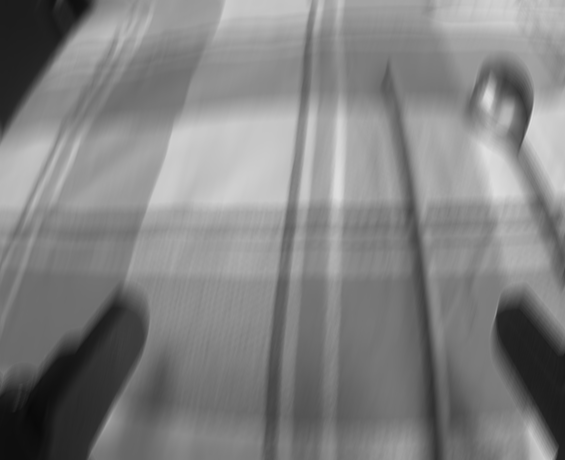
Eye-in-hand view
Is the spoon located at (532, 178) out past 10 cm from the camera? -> Yes.
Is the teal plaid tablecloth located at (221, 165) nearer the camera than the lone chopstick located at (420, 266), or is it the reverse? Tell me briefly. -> Going with the lone chopstick.
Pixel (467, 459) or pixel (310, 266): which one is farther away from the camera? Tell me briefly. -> Pixel (310, 266), I'd say.
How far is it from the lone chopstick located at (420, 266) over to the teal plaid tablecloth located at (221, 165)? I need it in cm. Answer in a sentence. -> It comes to 11.6 cm.
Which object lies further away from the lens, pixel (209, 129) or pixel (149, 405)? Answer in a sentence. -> Pixel (209, 129) is further.
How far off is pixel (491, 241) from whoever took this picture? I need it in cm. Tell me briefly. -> Close to 17.0 cm.
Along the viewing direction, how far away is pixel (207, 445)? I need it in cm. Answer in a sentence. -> Its depth is about 14.5 cm.
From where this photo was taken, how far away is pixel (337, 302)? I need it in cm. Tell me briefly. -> 16.9 cm or so.
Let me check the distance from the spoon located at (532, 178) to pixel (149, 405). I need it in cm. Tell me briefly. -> About 20.6 cm apart.
